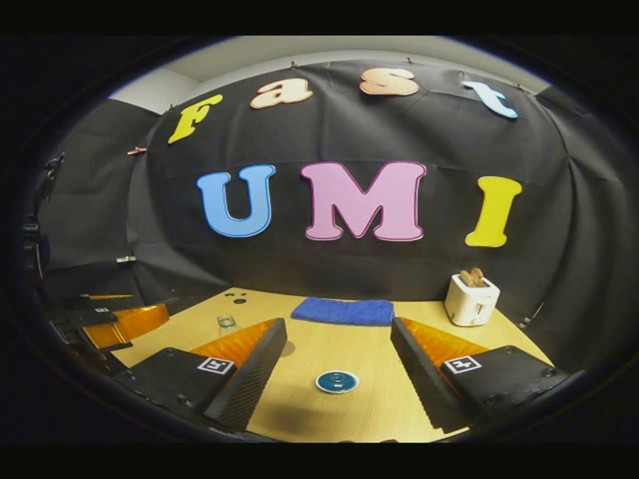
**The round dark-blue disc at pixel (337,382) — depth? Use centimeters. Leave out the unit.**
31.2

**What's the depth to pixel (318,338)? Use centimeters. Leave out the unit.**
52.6

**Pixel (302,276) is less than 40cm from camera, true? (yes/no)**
No

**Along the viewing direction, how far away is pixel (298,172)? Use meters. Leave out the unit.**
0.598

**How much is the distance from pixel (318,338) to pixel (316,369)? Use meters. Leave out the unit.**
0.148

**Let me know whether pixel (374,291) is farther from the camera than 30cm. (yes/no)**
Yes

